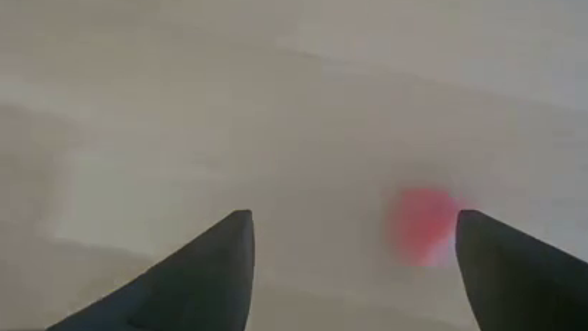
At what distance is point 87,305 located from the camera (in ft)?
0.643

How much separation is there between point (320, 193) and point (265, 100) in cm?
4.5

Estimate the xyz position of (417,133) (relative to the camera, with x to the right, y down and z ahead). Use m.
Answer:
(0.051, -0.013, 0.190)

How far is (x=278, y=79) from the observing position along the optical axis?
0.194 m

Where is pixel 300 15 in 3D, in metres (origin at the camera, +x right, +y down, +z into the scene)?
(0.003, -0.063, 0.194)

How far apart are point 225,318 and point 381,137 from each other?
12.4 centimetres

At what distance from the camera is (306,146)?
19.2 centimetres

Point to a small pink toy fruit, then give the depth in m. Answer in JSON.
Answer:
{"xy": [421, 222], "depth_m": 0.188}

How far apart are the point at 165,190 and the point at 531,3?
17.1 centimetres

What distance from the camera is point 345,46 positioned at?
0.632 feet

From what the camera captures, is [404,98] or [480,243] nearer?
[480,243]

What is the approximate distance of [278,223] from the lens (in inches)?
7.57

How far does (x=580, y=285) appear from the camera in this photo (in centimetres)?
6.7

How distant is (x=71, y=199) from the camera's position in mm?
197

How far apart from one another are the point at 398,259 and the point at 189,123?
10.3cm

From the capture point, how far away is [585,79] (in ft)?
0.611

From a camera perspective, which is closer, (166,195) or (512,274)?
(512,274)
